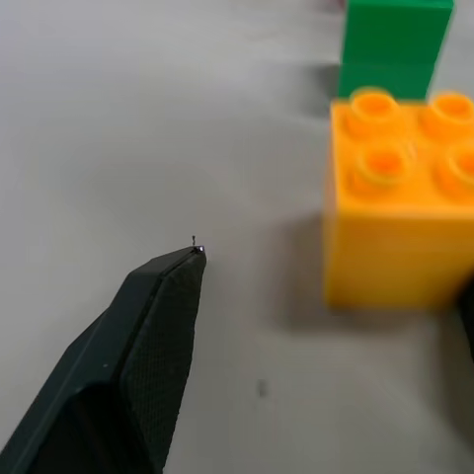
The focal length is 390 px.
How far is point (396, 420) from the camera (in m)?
0.081
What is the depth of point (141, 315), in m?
0.064
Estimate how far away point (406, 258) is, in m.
0.080
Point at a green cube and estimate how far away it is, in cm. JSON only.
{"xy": [388, 32], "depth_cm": 11.9}
